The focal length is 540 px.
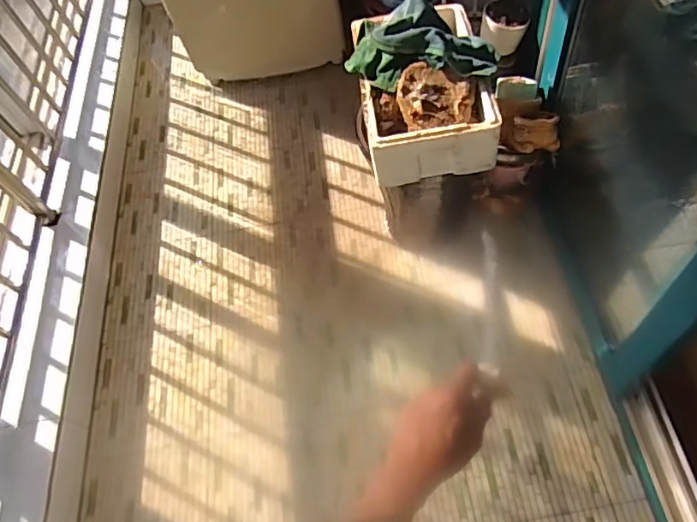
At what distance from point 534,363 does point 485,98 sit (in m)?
0.69

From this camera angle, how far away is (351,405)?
1.42 metres

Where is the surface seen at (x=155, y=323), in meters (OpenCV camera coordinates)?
(-0.527, 0.169, 1.548)

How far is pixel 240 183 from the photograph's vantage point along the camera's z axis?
1.70 metres

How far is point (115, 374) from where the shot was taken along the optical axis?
4.937 ft

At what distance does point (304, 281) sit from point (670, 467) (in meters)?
1.01

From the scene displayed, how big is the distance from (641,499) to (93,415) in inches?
52.98

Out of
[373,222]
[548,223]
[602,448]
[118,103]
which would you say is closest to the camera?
[602,448]

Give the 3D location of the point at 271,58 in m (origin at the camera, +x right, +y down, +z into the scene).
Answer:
(-0.266, -0.705, 1.885)

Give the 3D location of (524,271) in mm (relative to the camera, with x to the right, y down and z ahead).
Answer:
(496, 30, 1486)

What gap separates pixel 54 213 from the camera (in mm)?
1645

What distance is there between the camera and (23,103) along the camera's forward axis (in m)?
1.75

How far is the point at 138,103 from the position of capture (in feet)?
6.69

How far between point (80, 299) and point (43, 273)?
0.13 meters

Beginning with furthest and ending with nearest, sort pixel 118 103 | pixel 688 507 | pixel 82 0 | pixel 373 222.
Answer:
pixel 82 0 > pixel 118 103 > pixel 373 222 > pixel 688 507

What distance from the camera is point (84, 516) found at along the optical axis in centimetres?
136.4

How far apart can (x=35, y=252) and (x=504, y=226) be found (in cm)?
130.7

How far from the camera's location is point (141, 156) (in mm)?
1873

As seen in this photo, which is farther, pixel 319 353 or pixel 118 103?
pixel 118 103

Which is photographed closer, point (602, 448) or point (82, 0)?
point (602, 448)

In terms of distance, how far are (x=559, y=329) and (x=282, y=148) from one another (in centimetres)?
102.6

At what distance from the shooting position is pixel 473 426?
48.9 cm

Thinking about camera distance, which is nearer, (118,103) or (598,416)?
(598,416)
